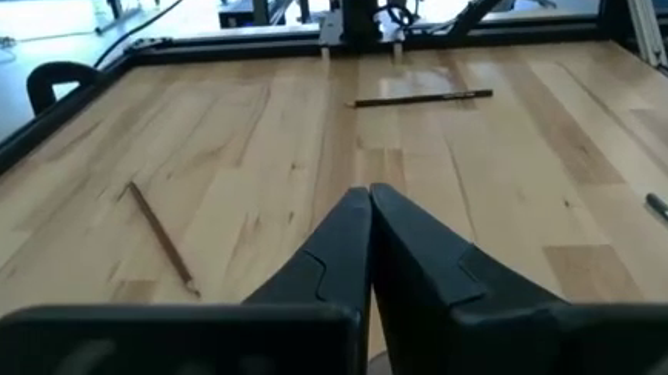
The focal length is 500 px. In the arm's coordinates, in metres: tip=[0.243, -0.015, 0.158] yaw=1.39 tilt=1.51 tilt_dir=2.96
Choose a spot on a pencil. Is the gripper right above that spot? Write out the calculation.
Pencil: at (171, 252)
Spot straight below the gripper: below the picture
Gap right in the picture ≈ -0.132 m
Gap up in the picture ≈ 0.211 m
Picture right, in the arm's axes = (cos(yaw), sin(yaw)) = (cos(1.39), sin(1.39)) = (0.180, 0.984)
Picture up, in the arm's axes = (-sin(yaw), cos(yaw)) = (-0.984, 0.180)
Move = gap right · picture right + gap up · picture up = -0.132 · (0.180, 0.984) + 0.211 · (-0.984, 0.180) = (-0.231, -0.092) m
Target = tip + move = (0.243, -0.015) + (-0.231, -0.092) = (0.012, -0.107) m
Distance to move = √((-0.231)² + (-0.092)²) = 0.249 m
Lined up (within 0.02 m)? 0.249 ≥ 0.02, so no
